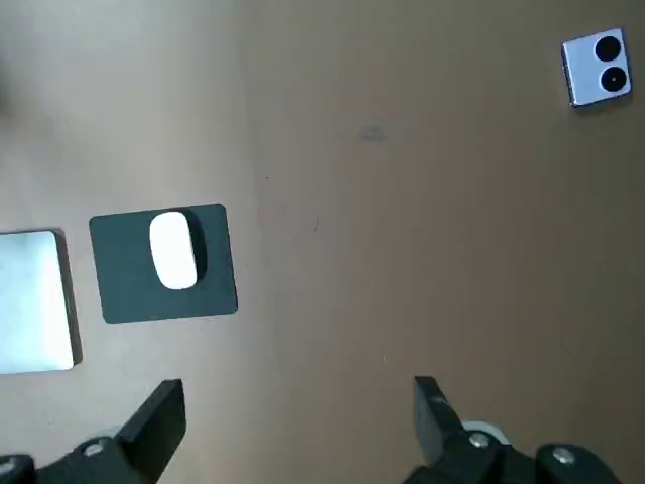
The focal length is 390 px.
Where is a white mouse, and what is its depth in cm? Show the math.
Location: (171, 242)
Edge pixels: (166, 213), (178, 289)
Size in pixels = √((178 - 166)² + (289 - 213)²) = 77 px
Physical size ≈ 11.3 cm
Distance = focal length · physical size / size in pixels = 390 · 11.3 / 77 = 57.2 cm
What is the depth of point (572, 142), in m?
0.542
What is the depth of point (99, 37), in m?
0.555
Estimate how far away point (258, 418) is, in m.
0.597
